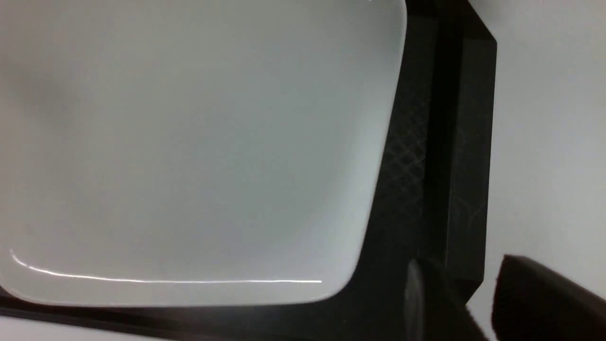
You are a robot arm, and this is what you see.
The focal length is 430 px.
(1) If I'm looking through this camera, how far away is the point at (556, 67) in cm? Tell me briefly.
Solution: Maybe 33.6 centimetres.
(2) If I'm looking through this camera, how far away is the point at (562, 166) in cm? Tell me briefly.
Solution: Maybe 32.3 centimetres.
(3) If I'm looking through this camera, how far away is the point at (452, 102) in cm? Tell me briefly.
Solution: Maybe 30.7 centimetres.
